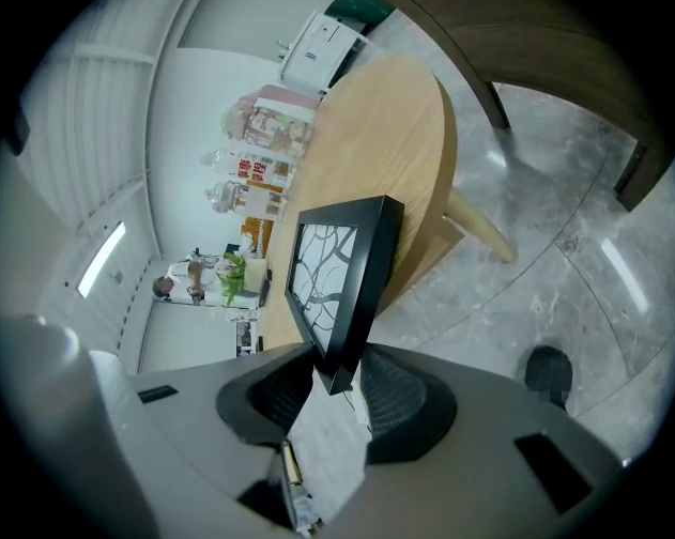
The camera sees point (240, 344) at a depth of 274cm.
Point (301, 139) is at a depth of 27cm.
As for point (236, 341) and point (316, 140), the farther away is point (236, 341).
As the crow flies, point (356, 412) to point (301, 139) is 104cm.
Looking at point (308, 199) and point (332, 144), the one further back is point (308, 199).
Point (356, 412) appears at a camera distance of 64cm.
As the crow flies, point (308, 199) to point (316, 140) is 13cm.
